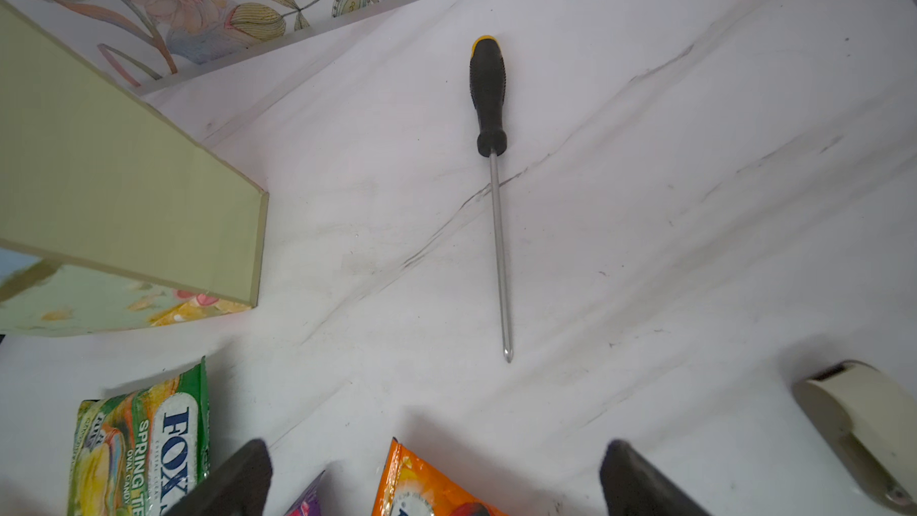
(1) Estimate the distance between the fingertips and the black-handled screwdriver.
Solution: 26.8 cm.
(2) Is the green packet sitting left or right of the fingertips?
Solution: Left.
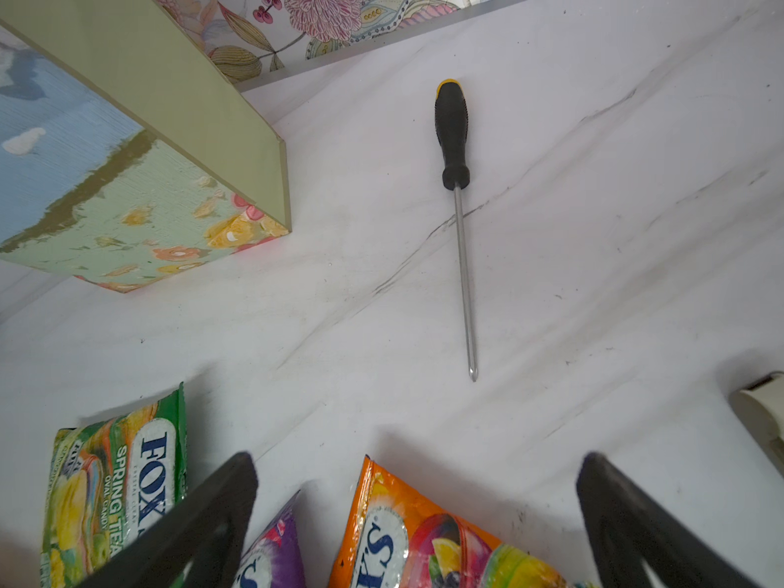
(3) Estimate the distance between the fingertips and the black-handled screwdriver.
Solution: 27.9 cm.
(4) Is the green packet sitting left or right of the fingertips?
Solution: Left.
